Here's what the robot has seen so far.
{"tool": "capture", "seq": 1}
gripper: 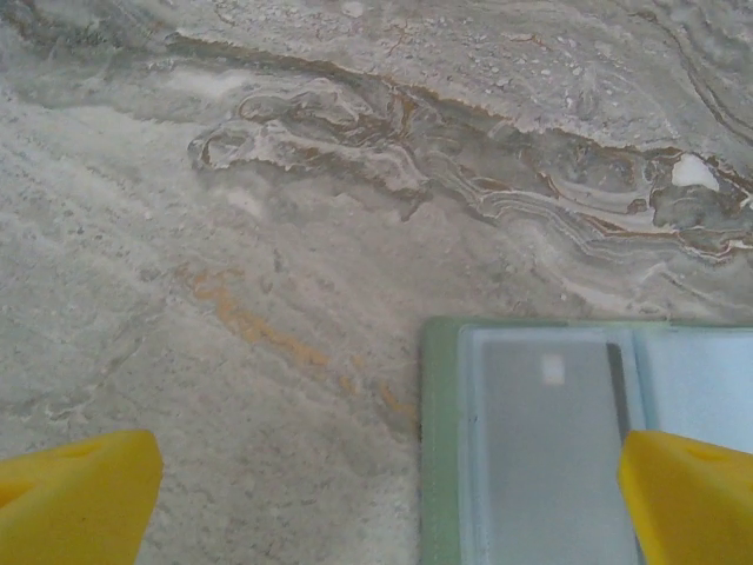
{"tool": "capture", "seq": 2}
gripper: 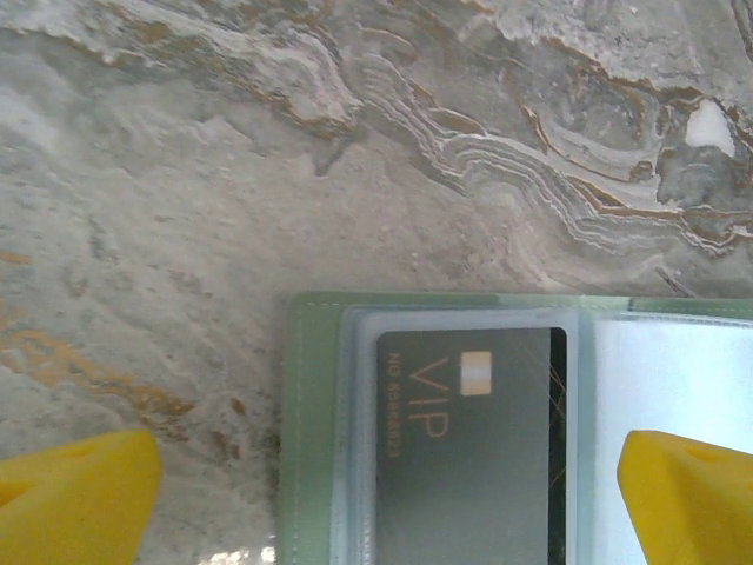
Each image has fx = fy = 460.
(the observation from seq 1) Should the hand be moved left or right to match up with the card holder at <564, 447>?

Right.

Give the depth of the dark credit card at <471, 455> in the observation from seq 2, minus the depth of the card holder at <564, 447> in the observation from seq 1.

-4.5 cm.

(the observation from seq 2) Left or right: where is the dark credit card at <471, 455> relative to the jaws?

Right.

